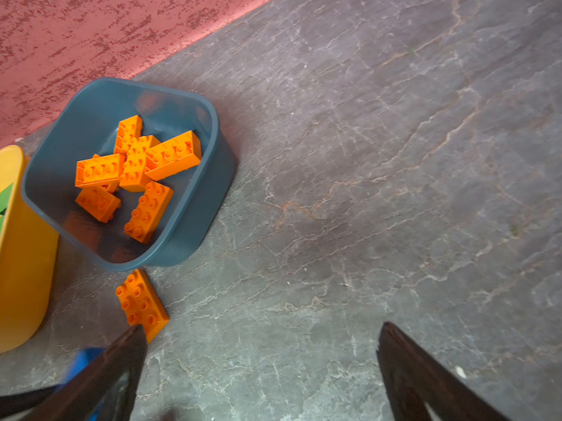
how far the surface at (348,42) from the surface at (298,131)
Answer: approximately 11.6 cm
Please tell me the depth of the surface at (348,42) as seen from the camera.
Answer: approximately 27.2 cm
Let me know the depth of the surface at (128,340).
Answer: approximately 8.0 cm
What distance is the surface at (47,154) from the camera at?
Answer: approximately 26.5 cm
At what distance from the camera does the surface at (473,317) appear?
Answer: approximately 17.2 cm
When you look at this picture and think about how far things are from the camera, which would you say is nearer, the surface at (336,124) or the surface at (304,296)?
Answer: the surface at (304,296)
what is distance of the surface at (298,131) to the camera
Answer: approximately 25.2 cm
